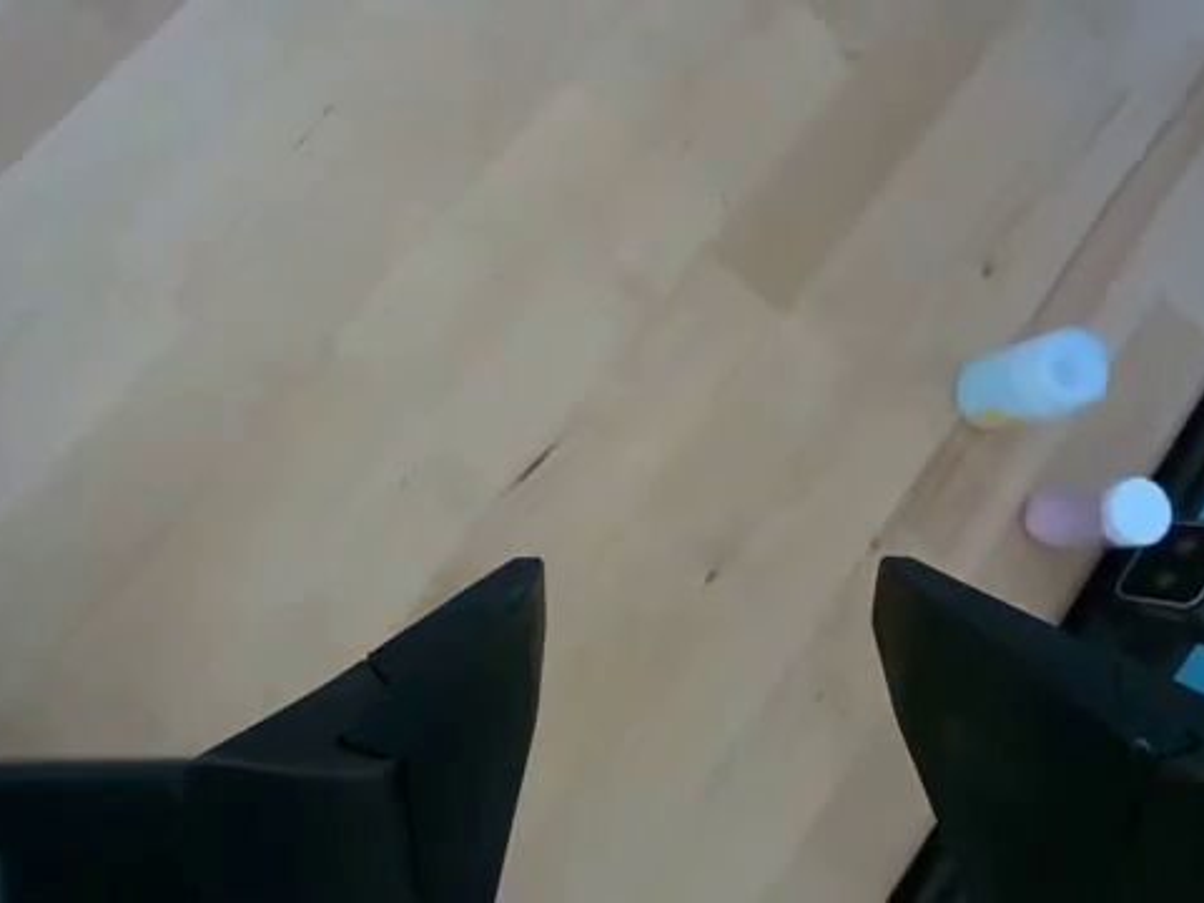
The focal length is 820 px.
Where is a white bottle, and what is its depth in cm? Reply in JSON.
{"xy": [1039, 380], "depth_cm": 32.1}
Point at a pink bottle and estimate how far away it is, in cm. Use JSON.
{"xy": [1072, 517], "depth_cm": 33.9}
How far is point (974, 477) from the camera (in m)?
0.373
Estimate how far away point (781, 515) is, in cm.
35.6
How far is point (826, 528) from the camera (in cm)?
35.9
